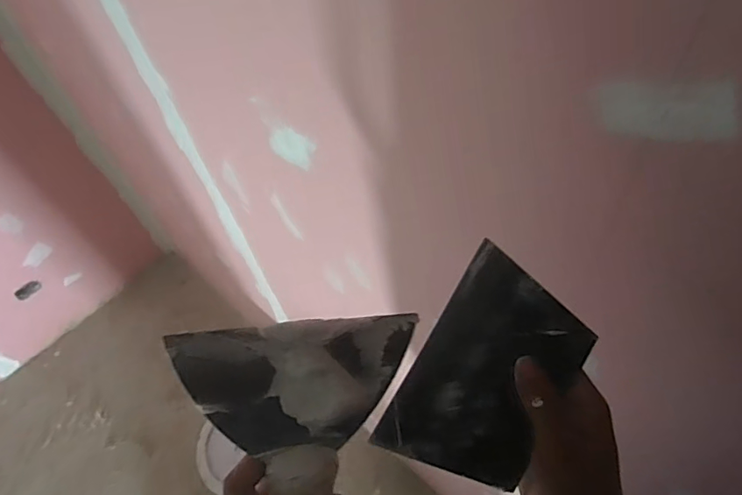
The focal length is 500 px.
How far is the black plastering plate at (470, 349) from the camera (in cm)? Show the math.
Opposite edges: (503, 251), (389, 451)
Actual span ~ 15.0 cm
Span in pixels = sqrt((503 - 389)**2 + (451 - 251)**2) = 230 px
Distance from the camera = focal length * actual span / span in pixels = 500 * 15.0 / 230 = 32.6 cm
